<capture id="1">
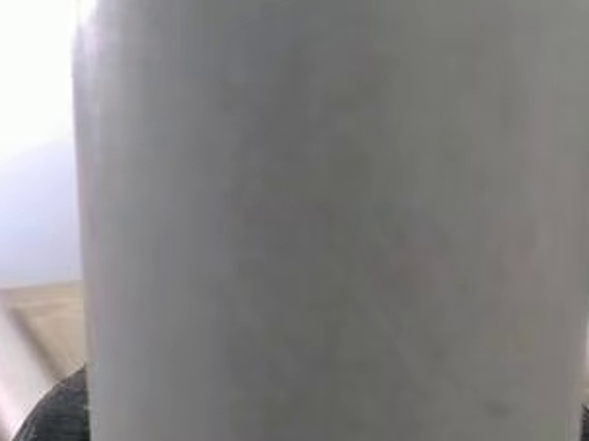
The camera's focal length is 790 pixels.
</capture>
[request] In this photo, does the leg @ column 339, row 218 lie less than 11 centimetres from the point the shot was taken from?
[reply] yes
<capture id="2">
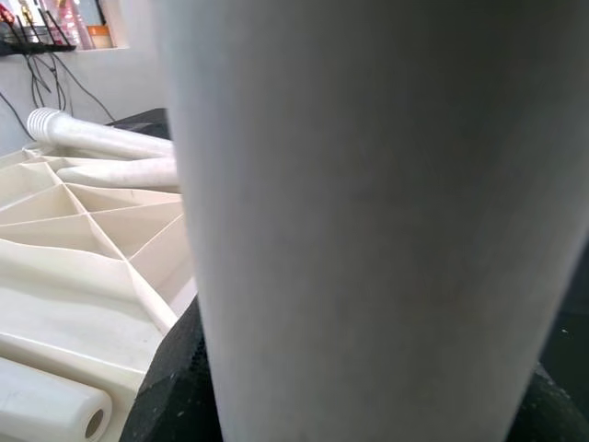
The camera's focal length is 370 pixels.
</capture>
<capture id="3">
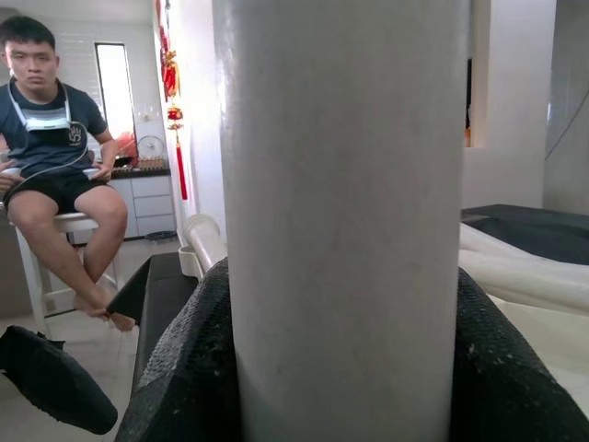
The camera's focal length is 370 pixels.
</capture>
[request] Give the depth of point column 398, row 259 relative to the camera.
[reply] Estimated at 5.3 centimetres.
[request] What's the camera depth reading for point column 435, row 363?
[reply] Depth: 5.6 centimetres.
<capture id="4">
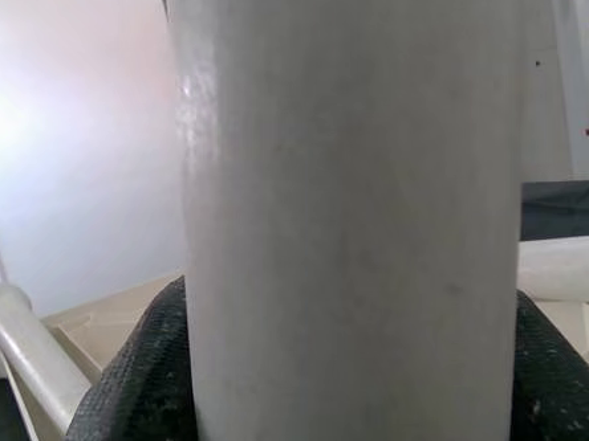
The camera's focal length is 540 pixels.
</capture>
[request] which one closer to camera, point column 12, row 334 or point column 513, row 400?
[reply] Point column 513, row 400, I think.
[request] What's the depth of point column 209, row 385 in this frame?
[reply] 5.8 centimetres or so.
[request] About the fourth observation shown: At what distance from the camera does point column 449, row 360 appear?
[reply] The depth is 5.5 centimetres.
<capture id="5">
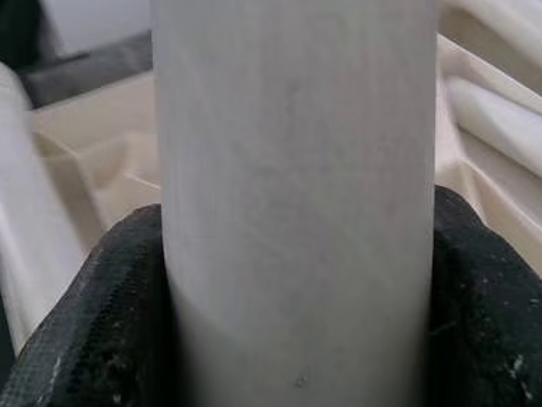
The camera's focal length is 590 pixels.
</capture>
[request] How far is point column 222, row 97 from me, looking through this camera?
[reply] Roughly 6.1 centimetres.
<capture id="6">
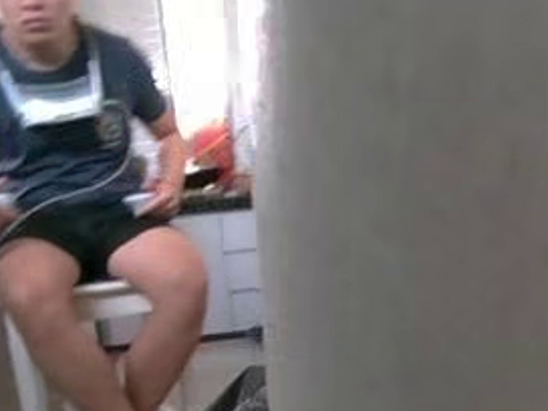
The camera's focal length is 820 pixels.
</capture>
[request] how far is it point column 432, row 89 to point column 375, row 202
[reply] roughly 0.8 centimetres
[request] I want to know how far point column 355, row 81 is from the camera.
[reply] It's roughly 5.5 centimetres from the lens.
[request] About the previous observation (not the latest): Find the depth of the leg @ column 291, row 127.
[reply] Its depth is about 6.0 centimetres.
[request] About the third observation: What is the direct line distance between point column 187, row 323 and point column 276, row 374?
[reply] 1.8 centimetres or so.
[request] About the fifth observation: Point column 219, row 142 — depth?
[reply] Its depth is about 6.2 centimetres.
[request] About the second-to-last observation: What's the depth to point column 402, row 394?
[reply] It's roughly 7.3 centimetres from the lens.
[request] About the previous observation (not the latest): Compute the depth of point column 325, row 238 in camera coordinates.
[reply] About 6.3 centimetres.
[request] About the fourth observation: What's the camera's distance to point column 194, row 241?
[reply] Depth: 5.9 centimetres.
